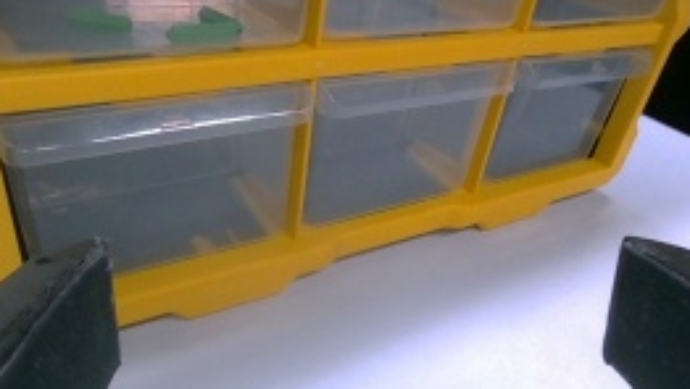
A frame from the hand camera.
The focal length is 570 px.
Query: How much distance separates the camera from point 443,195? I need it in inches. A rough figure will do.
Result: It's about 13 in away.
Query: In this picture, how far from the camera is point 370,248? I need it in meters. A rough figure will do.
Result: It's 0.32 m away.
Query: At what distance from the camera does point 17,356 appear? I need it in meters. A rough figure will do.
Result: The camera is 0.06 m from point 17,356.
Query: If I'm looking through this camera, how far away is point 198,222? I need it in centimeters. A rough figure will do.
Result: I'd estimate 25 cm.
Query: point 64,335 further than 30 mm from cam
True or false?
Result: true
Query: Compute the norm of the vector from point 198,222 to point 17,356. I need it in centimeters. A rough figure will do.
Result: Estimated: 19 cm.
